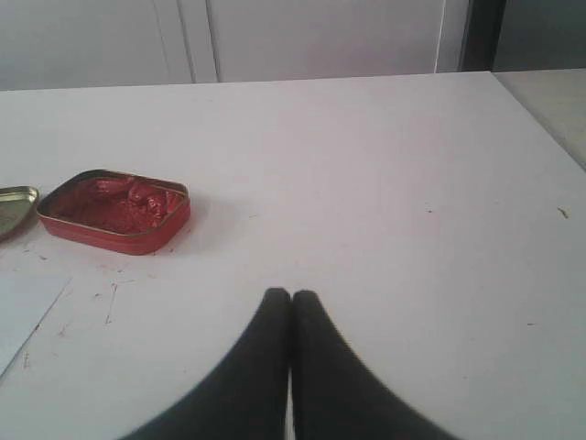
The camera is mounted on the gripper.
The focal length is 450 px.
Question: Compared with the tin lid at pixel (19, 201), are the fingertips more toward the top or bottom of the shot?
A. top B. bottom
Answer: B.

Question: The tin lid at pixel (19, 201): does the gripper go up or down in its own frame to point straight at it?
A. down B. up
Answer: A.

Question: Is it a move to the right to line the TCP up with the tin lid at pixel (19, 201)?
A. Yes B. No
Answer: B.

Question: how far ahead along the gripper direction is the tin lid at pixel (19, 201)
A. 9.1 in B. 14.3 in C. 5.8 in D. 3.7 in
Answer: A.

